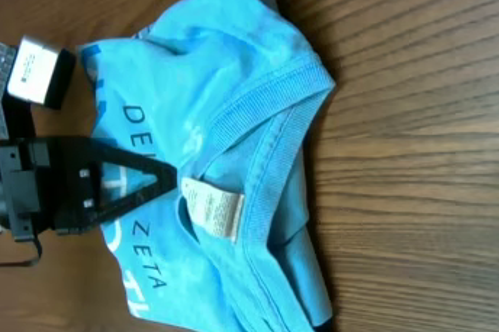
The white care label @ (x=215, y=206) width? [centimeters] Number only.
3.6
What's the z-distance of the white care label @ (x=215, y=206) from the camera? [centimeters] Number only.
28.2
